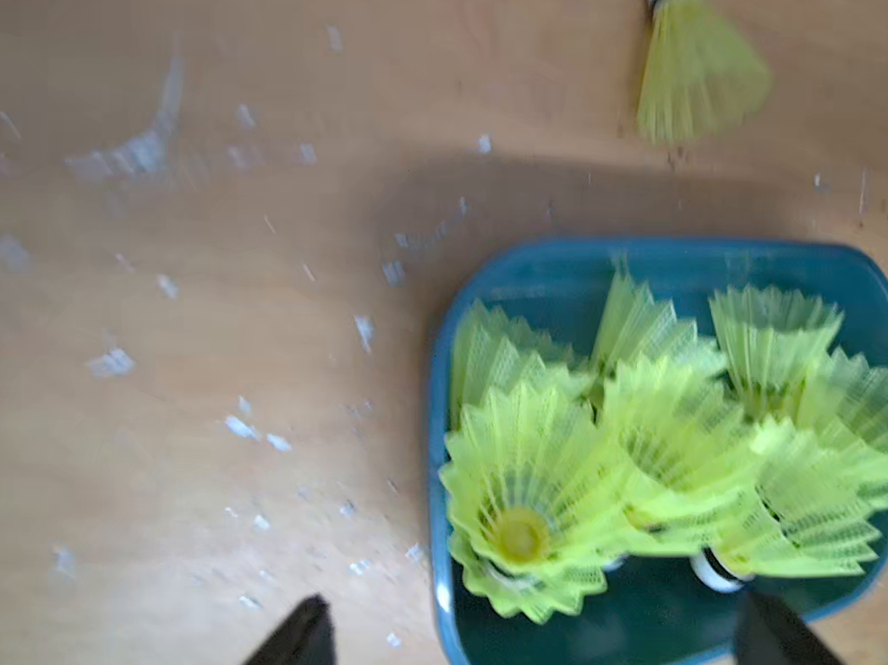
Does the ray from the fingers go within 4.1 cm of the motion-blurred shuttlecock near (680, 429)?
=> no
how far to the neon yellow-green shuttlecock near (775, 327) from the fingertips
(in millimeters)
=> 230
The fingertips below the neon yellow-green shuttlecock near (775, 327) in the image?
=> yes
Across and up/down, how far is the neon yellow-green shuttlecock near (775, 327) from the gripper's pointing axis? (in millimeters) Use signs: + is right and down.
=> 127, 53
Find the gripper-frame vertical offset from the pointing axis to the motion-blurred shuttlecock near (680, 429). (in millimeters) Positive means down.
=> 70
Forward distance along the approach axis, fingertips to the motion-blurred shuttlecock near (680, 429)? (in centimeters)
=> 13
